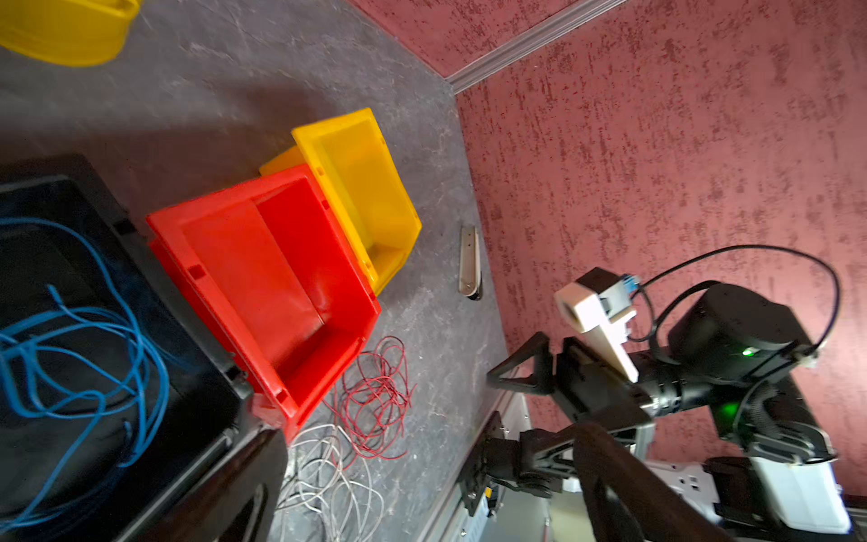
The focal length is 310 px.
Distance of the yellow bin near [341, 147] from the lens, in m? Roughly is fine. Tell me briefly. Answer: The yellow bin near [341, 147] sits about 0.36 metres away.
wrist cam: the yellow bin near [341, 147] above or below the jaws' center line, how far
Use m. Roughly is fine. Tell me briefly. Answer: 0.04 metres up relative to the gripper axis.
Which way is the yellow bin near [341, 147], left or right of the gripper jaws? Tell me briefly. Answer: Left, that's it.
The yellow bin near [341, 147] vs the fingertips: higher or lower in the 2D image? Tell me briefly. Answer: In the 2D image, the yellow bin near [341, 147] appears higher than the fingertips.
